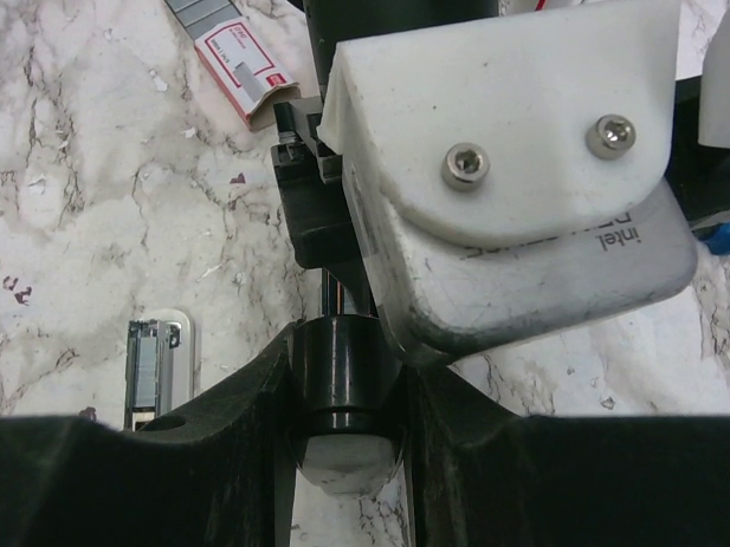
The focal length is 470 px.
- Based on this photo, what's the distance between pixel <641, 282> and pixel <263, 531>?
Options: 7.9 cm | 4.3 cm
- 7.9 cm
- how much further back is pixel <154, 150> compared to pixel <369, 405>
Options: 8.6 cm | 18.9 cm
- 18.9 cm
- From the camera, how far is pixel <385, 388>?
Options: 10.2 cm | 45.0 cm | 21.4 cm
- 10.2 cm
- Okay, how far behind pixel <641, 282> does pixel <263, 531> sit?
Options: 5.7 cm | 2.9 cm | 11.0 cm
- 2.9 cm
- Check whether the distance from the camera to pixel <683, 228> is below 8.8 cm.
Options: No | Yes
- Yes
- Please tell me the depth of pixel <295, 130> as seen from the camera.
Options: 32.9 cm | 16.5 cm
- 16.5 cm
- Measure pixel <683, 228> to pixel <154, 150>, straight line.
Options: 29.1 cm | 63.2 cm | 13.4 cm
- 29.1 cm
